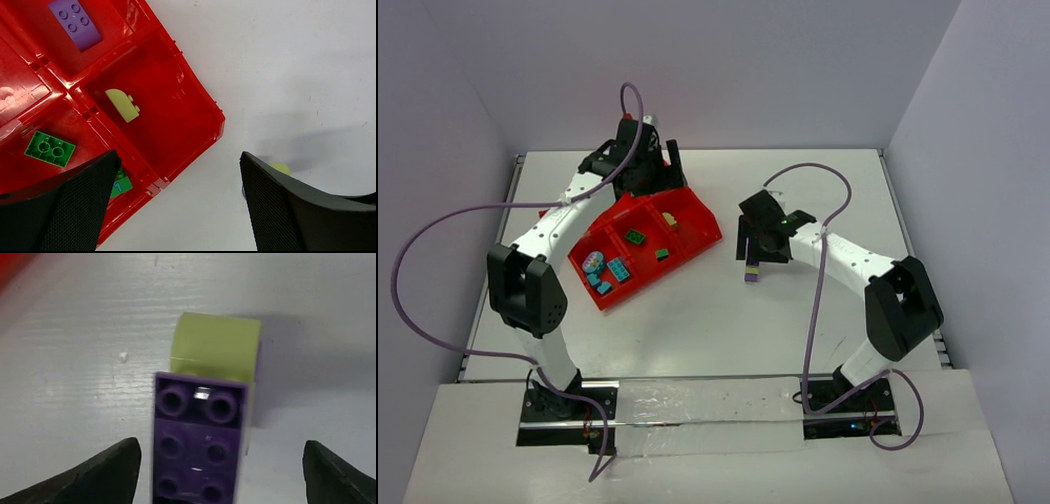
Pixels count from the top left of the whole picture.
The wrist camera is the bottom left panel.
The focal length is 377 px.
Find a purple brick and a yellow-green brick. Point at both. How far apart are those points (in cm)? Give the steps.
Purple brick: at (197, 458), depth ≈ 13.4 cm
Yellow-green brick: at (217, 347), depth ≈ 14.3 cm
Offset in the image plane ≈ 4.1 cm
Depth offset = 14.3 - 13.4 = 0.9 cm
Distance = √(offset in the image plane² + depth offset²) = √(4.1² + 0.9²) = 4.2 cm
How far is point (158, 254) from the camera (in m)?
0.20
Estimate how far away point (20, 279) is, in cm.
21.1
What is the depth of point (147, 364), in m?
0.22
